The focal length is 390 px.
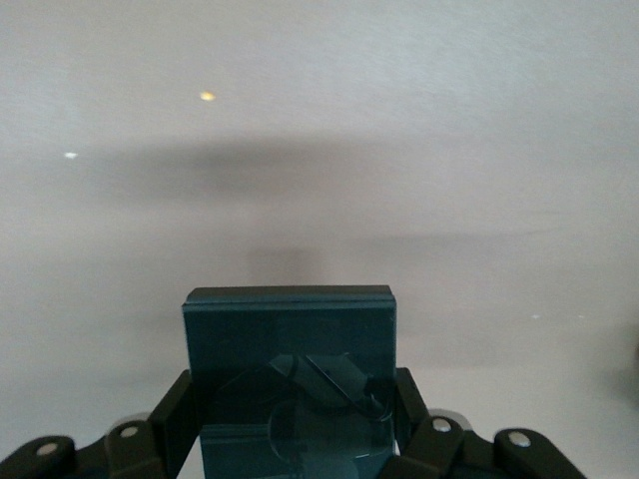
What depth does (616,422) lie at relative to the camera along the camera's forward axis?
0.816 ft

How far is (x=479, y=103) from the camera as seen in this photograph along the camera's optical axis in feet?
0.64

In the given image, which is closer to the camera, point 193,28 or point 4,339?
point 193,28

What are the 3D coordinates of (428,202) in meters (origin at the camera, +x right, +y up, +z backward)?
(0.058, 0.021, -0.210)

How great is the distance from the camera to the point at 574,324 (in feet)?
0.75

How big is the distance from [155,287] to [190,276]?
24mm

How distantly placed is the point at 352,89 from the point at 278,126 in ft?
0.14

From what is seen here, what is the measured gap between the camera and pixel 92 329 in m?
0.24

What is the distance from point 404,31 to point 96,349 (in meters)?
0.26

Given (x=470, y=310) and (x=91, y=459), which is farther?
(x=470, y=310)

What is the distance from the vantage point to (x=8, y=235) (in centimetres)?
22.5

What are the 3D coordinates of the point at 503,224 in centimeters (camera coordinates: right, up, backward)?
(10.0, 0.9, -21.2)

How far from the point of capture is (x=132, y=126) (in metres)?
0.20

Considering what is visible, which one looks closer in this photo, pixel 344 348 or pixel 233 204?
pixel 344 348

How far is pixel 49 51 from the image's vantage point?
19.4 centimetres

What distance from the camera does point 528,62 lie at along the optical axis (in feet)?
0.62

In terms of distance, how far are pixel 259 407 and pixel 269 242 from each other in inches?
4.14

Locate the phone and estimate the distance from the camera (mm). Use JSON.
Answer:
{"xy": [287, 343], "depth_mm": 127}
